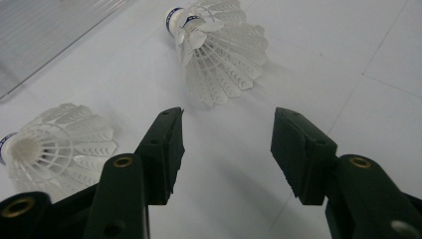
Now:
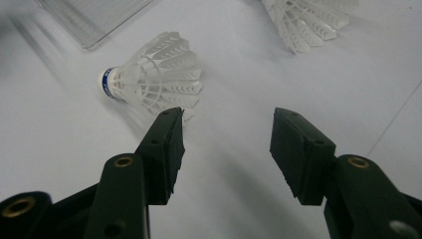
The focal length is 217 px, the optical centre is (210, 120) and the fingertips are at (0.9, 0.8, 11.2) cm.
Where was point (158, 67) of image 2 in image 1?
[65, 130]
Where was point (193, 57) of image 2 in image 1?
[100, 119]
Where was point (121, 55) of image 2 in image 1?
[35, 109]
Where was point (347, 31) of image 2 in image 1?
[264, 79]
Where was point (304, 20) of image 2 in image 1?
[222, 68]
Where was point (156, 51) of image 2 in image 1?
[56, 118]
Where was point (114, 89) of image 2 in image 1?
[14, 157]
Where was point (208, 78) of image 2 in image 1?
[124, 135]
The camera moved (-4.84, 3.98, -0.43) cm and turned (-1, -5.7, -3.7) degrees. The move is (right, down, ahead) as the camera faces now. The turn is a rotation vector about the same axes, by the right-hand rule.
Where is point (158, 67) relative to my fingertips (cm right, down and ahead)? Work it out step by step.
In image 1: (65, 130)
Lens distortion: small
Corrected for the turn = (65, 130) rotated by (1, 5.7, 3.7) degrees = (94, 118)
Disparity in x = 94 − 158 = -64 px
Pixels from centre = 94 − 210 = -116 px
Depth = (focal length × move right − pixels from centre × move ahead) ÷ disparity = (217 × (-4.84) − (-116) × (-0.43)) ÷ (-64) = (-1050.28 − 49.88) ÷ (-64) = -1100.16 ÷ (-64) = 17.2 cm
Right of the camera = (x − centre x) × depth ÷ focal length = (158 − 210) × 17.2 ÷ 217 = -4.1 cm
Down from the camera = (y − centre y) × depth ÷ focal length = (67 − 120) × 17.2 ÷ 217 = -4.2 cm
Offset = (right, down, depth) − fingertips = (-4.1, -4.2, 17.2) − (0.9, 0.8, 11.2) = (-5.0, -5.0, 6.0) cm
Between the fingers? no
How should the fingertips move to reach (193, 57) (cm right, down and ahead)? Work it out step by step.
In image 1: (100, 119)
Lens distortion: small
Corrected for the turn = (100, 119) rotated by (1, 5.7, 3.7) degrees = (126, 109)
Disparity in x = 126 − 193 = -67 px
Pixels from centre = 126 − 210 = -84 px
Depth = (focal length × move right − pixels from centre × move ahead) ÷ disparity = (217 × (-4.84) − (-84) × (-0.43)) ÷ (-67) = (-1050.28 − 36.12) ÷ (-67) = -1086.4 ÷ (-67) = 16.2 cm
Right of the camera = (x − centre x) × depth ÷ focal length = (193 − 210) × 16.2 ÷ 217 = -1.3 cm
Down from the camera = (y − centre y) × depth ÷ focal length = (57 − 120) × 16.2 ÷ 217 = -4.7 cm
Offset = (right, down, depth) − fingertips = (-1.3, -4.7, 16.2) − (0.9, 0.8, 11.2) = (-2.2, -5.5, 5.0) cm
Between the fingers? no
